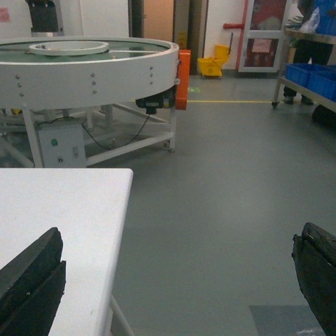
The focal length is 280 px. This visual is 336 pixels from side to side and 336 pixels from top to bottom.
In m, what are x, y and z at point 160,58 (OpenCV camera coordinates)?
(-0.047, -0.679, 1.765)

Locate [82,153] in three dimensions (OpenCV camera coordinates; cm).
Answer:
(-53.3, -8.9, 174.2)

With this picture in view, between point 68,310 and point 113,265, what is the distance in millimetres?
91

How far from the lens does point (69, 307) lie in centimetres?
34.4

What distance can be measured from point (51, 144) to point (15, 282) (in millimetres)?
1693

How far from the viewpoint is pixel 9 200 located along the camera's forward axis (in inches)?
21.17

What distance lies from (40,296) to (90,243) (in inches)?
14.96

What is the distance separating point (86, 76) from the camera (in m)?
1.49

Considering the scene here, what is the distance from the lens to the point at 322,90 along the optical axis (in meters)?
2.69

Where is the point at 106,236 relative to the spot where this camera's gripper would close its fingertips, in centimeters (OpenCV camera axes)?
(-10.7, 8.7, 35.9)

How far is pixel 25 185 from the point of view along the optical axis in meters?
0.58

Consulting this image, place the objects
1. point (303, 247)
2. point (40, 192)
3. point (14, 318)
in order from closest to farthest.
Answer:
point (14, 318) < point (303, 247) < point (40, 192)

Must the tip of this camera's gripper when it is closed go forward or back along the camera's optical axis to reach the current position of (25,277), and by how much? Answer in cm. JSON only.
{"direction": "back", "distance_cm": 2.4}

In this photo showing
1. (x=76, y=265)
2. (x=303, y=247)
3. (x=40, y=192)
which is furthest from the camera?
(x=40, y=192)

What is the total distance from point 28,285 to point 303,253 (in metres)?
0.09

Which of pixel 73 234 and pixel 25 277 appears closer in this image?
pixel 25 277

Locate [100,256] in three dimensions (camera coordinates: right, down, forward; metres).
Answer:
(-0.102, 0.134, 0.421)

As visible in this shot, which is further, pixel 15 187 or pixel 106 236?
pixel 15 187

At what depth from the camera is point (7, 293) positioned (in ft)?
0.23

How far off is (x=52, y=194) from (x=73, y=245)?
0.533ft

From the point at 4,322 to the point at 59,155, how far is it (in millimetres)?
1729

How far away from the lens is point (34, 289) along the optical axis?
8.0 centimetres

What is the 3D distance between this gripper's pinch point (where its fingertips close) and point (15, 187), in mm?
579

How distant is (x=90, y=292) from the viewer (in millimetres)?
363

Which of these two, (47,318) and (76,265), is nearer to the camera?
(47,318)

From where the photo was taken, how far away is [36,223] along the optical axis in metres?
0.48

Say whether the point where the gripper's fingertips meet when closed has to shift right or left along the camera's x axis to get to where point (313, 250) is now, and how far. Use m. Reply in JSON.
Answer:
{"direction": "right", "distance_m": 0.042}
